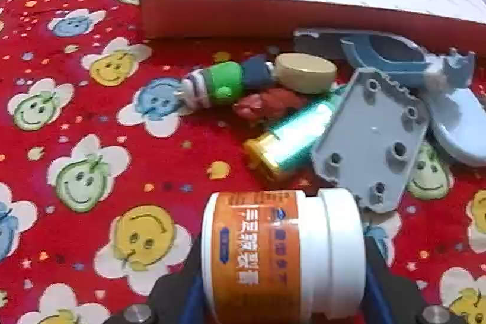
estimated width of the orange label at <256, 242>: 2.3 cm
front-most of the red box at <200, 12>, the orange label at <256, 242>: the orange label
